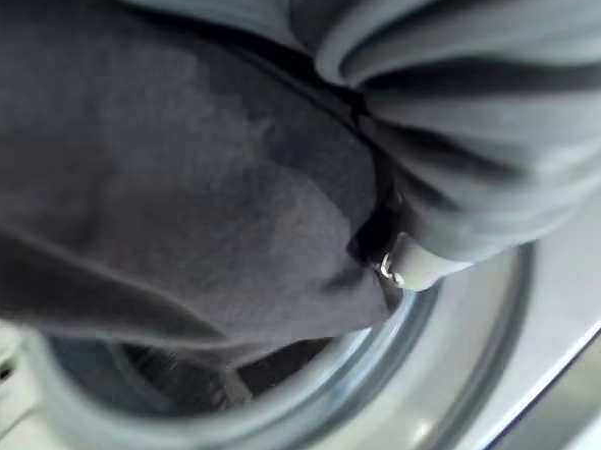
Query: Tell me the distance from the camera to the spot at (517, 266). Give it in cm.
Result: 17.6 cm
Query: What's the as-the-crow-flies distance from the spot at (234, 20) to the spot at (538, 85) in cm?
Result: 5.6 cm
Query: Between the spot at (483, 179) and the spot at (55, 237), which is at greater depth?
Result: the spot at (55, 237)
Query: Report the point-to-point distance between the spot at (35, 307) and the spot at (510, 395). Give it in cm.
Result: 20.4 cm
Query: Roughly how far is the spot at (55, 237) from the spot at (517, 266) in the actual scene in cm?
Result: 21.0 cm
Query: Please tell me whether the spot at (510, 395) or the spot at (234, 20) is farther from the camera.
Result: the spot at (510, 395)
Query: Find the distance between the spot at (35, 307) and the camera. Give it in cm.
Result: 9.6 cm
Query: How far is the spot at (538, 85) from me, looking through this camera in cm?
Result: 4.8 cm
